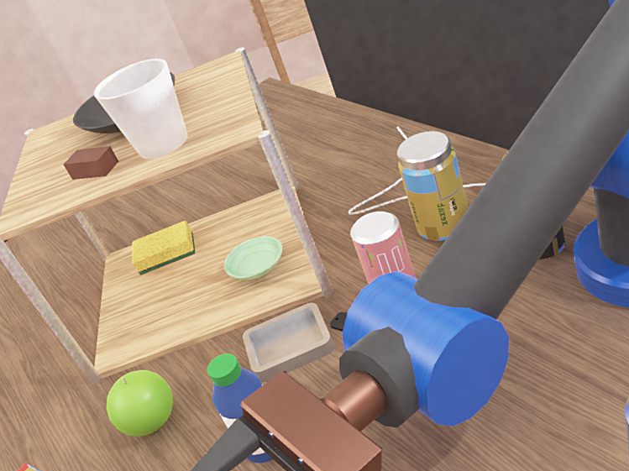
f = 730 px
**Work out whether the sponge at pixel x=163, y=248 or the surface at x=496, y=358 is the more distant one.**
The sponge at pixel x=163, y=248.

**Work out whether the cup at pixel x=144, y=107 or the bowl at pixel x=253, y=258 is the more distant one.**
The bowl.

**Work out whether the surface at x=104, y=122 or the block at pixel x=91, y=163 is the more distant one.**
The surface at x=104, y=122.

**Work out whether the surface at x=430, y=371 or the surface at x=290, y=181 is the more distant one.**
The surface at x=290, y=181.

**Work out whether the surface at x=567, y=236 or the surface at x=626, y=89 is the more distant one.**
The surface at x=567, y=236.

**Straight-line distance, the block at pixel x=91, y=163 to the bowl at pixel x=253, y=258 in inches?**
11in.

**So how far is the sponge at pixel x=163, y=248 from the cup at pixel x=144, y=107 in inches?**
13in.

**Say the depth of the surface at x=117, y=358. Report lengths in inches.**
37in.

